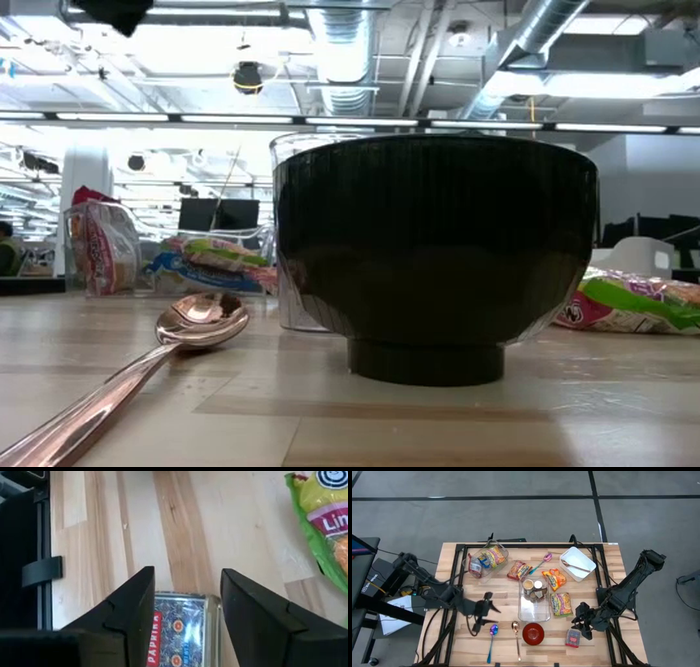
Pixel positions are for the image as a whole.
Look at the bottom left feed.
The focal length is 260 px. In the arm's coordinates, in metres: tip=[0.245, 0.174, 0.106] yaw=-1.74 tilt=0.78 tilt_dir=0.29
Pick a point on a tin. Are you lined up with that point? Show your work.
Tin: at (179, 630)
Spot straight below the gripper: (237, 599)
Offset right in the image ≈ -0.035 m
Offset up in the image ≈ -0.023 m
Image right, in the arm's axes = (cos(yaw), sin(yaw)) = (cos(-1.74), sin(-1.74)) = (-0.168, -0.986)
Image up, in the arm's axes = (-sin(yaw), cos(yaw)) = (0.986, -0.168)
Move = offset right * image right + offset up * image up = -0.035 * (-0.168, -0.986) + (-0.023) * (0.986, -0.168) = (-0.017, 0.038) m
Goal = tip + move = (0.245, 0.174) + (-0.017, 0.038) = (0.228, 0.212) m
Distance to move = sqrt((-0.017)^2 + 0.038^2) = 0.042 m
Lined up (within 0.02 m)? 0.042 >= 0.02, so no
